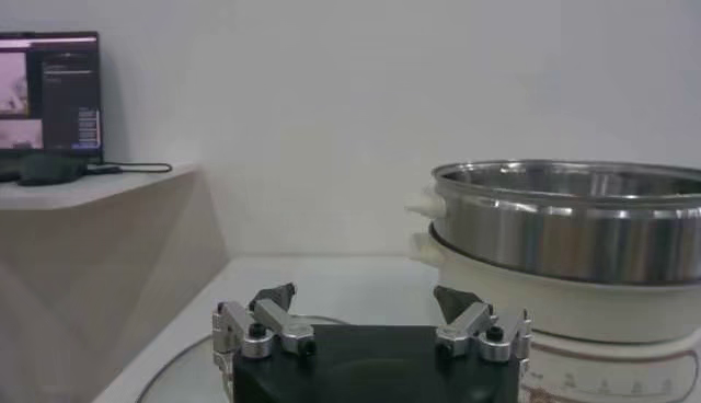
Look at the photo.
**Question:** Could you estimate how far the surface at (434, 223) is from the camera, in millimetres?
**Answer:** About 437 mm.

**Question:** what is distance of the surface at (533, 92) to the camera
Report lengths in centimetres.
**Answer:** Roughly 70 cm.

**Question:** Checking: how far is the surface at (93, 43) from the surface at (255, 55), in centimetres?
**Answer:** 31 cm or so.

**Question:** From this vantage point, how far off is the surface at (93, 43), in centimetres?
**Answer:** 69 cm or so.

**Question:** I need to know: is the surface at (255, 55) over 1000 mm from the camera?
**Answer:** No.

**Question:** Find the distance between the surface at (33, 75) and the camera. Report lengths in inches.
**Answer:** Close to 27 in.

